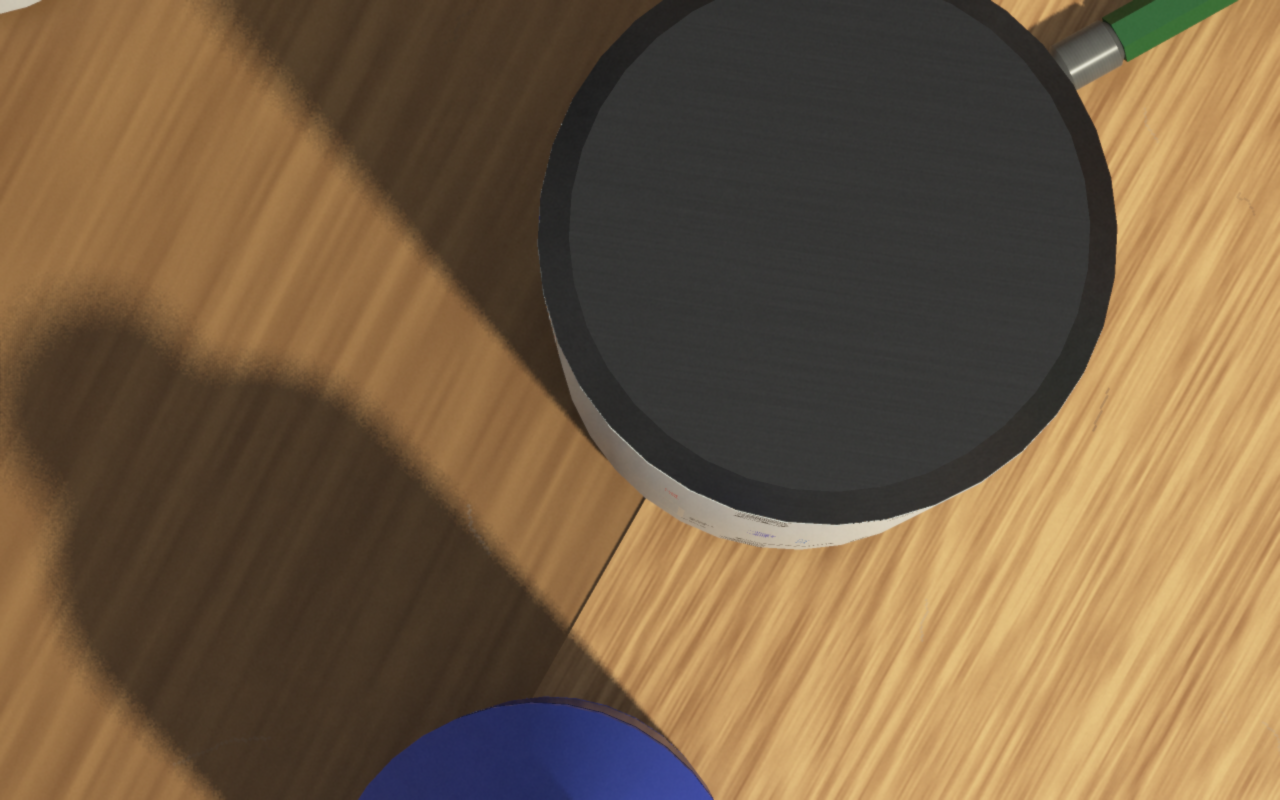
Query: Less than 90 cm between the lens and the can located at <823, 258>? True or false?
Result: true
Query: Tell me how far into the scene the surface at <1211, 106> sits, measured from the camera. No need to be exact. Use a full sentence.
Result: The surface at <1211, 106> lies at roughly 55 cm from the camera.
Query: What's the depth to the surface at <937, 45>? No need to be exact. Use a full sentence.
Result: In camera coordinates, the surface at <937, 45> has a depth of 44 cm.
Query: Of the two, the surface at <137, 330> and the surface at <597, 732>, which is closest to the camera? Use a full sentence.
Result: From the camera's viewpoint, the closer of the surface at <137, 330> and the surface at <597, 732> is the surface at <597, 732>.
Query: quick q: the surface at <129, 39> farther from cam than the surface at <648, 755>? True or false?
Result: true
